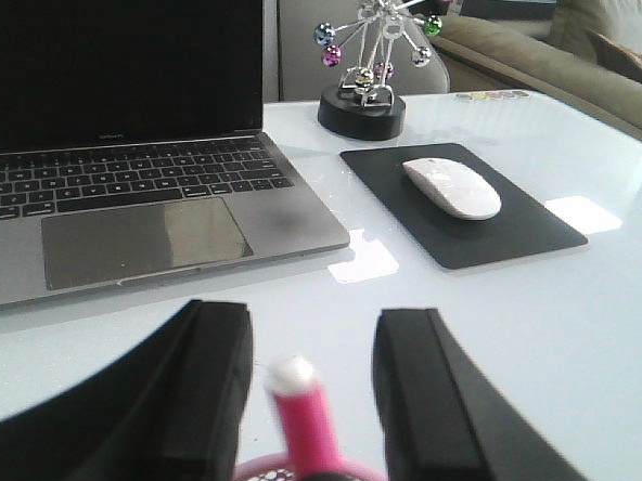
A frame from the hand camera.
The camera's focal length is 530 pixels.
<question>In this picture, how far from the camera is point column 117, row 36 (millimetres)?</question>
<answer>473 mm</answer>
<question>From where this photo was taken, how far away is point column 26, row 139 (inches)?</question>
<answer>18.9 in</answer>
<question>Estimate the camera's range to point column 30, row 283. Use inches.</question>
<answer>13.6 in</answer>
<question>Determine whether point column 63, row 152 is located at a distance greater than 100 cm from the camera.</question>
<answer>No</answer>
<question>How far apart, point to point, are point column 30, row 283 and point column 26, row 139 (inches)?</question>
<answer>7.8 in</answer>
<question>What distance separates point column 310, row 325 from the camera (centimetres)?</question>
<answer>35.9 cm</answer>
